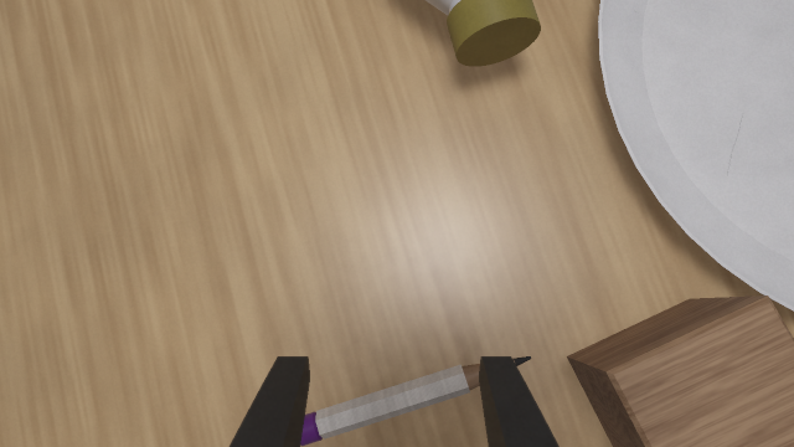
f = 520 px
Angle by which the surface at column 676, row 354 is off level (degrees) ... 0
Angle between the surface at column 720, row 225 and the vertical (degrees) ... 61
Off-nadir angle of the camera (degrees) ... 11
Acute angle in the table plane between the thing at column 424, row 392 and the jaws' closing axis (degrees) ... 18
